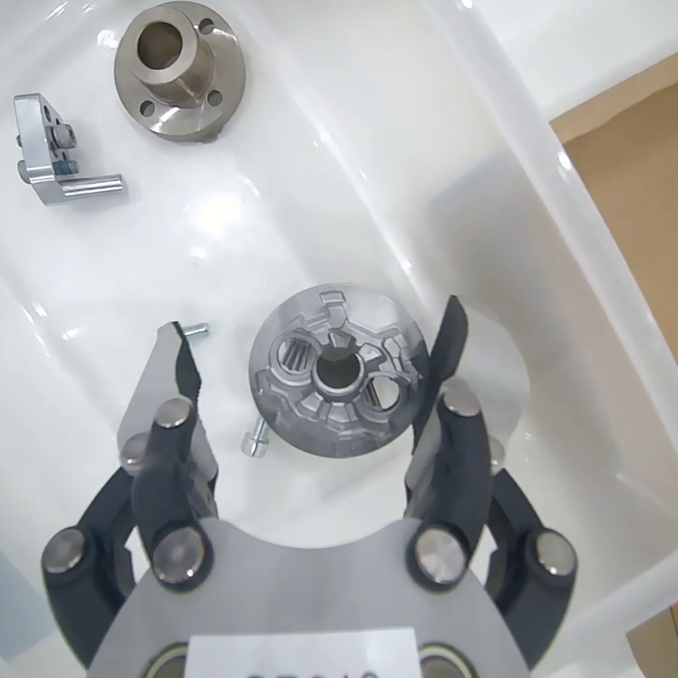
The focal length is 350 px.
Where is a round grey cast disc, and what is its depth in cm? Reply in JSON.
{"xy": [337, 382], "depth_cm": 10.6}
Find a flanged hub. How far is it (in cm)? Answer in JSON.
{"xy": [181, 78], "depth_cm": 13.7}
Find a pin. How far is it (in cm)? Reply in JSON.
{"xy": [95, 187], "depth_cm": 15.1}
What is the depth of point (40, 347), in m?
0.166
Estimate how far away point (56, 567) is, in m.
0.064
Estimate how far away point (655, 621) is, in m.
0.178
